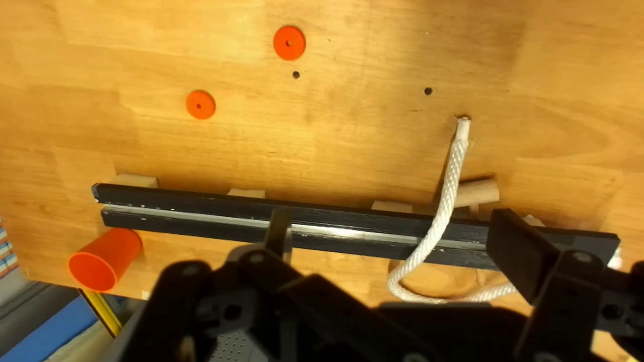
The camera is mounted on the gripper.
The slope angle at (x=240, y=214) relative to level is 4 deg.
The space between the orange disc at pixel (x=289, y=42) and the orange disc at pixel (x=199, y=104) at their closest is 109 mm.
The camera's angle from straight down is 29 deg.
